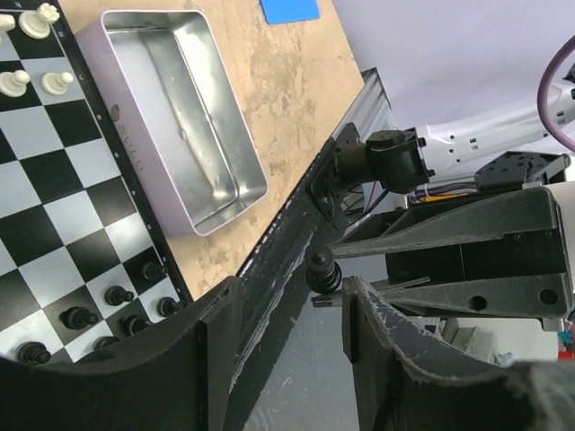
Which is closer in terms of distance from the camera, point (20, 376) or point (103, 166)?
point (20, 376)

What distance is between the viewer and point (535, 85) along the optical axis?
68.2cm

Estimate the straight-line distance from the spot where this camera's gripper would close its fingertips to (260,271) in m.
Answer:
0.320

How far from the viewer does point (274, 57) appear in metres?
0.537

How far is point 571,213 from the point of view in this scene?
18.5 centimetres

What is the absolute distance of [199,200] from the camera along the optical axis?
0.406m

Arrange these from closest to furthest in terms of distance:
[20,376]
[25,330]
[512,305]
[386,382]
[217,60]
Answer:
1. [20,376]
2. [386,382]
3. [512,305]
4. [25,330]
5. [217,60]

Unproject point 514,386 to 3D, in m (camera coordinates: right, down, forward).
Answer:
(0.020, 0.015, 0.032)

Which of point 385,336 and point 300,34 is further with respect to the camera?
point 300,34

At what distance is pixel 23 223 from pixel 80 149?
0.068 m

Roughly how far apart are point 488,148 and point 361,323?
472mm

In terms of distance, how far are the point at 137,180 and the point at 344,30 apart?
602 millimetres

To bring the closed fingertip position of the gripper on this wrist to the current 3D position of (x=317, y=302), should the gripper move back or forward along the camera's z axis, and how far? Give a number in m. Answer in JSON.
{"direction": "forward", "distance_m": 0.036}

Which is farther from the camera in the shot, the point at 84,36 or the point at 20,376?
the point at 84,36

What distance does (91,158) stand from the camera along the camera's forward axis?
310 mm

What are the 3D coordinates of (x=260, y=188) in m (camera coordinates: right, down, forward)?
(-0.029, -0.030, 0.429)

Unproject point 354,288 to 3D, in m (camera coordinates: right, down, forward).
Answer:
(0.022, 0.024, 0.127)

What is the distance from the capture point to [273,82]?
0.531m

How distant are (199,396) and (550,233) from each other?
0.181 metres

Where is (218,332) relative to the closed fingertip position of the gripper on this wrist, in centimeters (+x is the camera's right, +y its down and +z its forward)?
(-2.2, 0.5, -4.4)

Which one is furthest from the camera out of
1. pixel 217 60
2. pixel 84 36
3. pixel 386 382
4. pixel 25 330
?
pixel 217 60

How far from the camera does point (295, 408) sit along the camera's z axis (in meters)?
0.480

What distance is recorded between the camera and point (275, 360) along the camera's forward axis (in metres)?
0.461

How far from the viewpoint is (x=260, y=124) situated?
0.501 meters

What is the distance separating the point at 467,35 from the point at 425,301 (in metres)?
0.671

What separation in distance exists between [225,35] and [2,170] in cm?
29.6

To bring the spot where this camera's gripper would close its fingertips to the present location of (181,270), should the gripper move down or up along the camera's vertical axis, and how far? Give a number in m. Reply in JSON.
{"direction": "down", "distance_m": 0.027}
